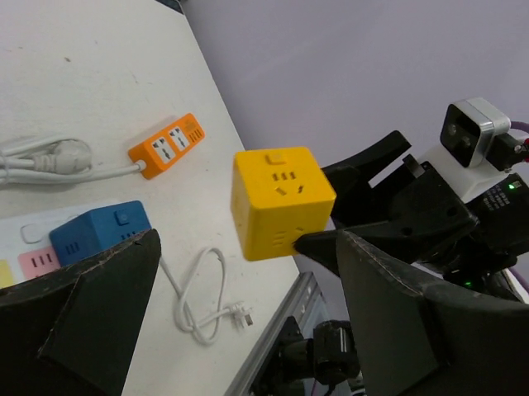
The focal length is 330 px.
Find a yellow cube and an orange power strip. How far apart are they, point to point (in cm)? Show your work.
Yellow cube: at (283, 197), depth ≈ 20.9 cm
Orange power strip: at (169, 143), depth ≈ 47.3 cm
Offset across the image ≈ 16.6 cm
Depth offset = 47.3 - 20.9 = 26.4 cm
Straight-line distance = √(offset across the image² + depth offset²) = √(16.6² + 26.4²) = 31.2 cm
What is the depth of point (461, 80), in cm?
62.9
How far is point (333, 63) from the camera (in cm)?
70.4
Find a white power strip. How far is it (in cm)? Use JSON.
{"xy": [28, 256], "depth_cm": 26.1}
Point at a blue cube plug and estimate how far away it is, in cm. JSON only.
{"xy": [100, 228], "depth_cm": 26.0}
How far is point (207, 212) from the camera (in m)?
0.550
